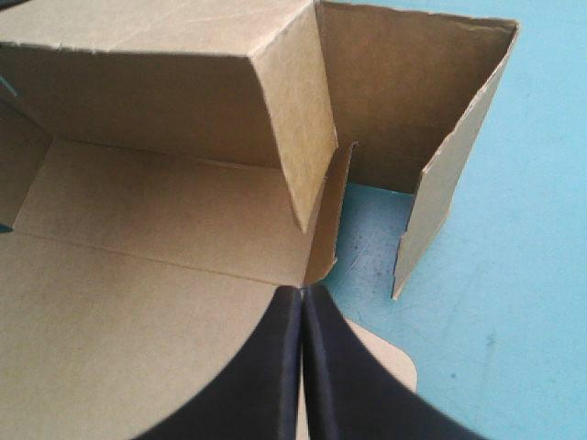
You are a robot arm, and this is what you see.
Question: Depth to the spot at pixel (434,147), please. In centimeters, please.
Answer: ~33.5 centimeters.

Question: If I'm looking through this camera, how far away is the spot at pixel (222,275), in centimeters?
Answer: ~37.1 centimeters.

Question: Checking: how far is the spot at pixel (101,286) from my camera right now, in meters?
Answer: ~0.378 meters.

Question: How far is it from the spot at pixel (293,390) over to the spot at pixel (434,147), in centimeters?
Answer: ~28.6 centimeters.

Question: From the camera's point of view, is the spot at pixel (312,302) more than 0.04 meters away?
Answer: Yep.

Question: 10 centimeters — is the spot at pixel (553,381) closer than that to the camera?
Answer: Nope.

